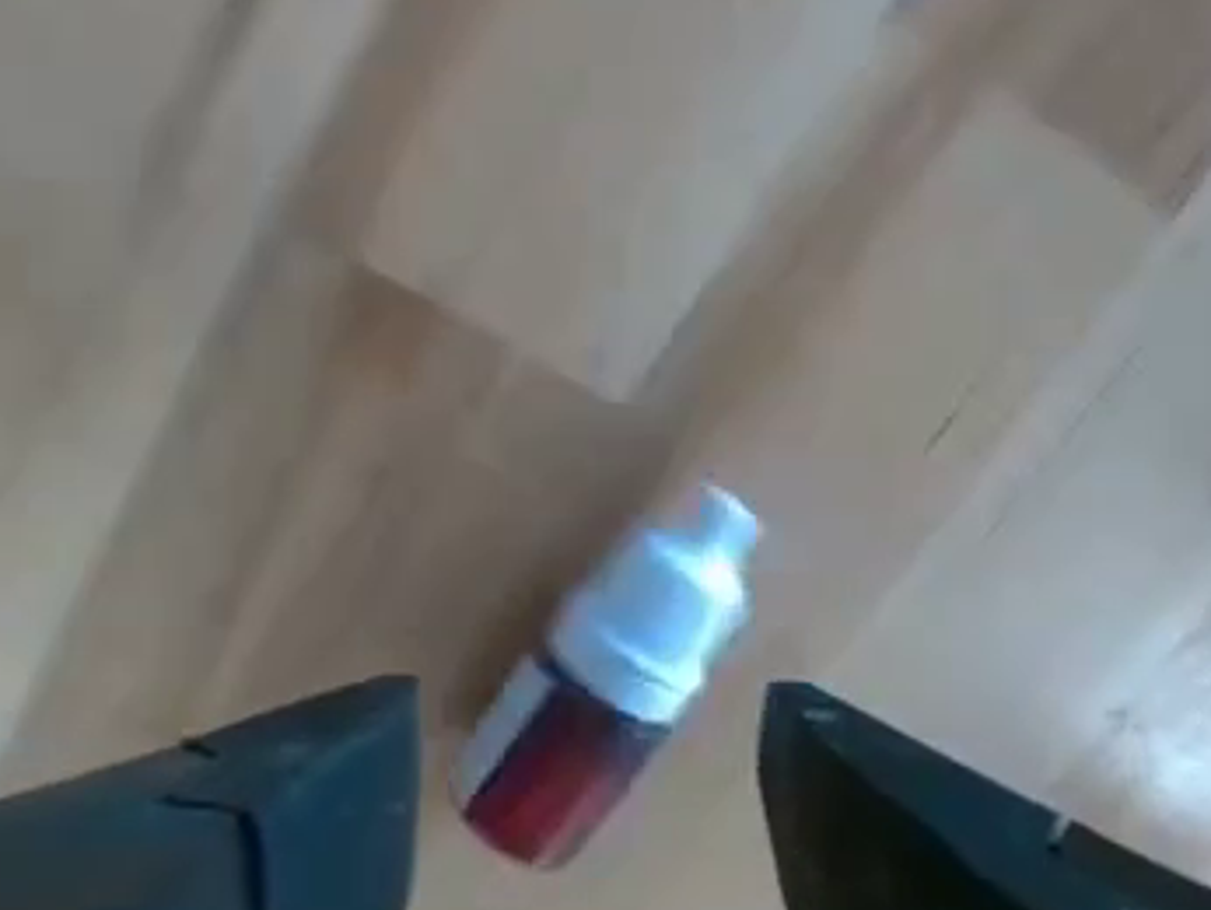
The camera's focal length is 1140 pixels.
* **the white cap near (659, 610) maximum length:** 3 centimeters.
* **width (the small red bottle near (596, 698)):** 2 centimeters.
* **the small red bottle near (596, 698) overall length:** 5 centimeters.
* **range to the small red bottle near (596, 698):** 13 centimeters.
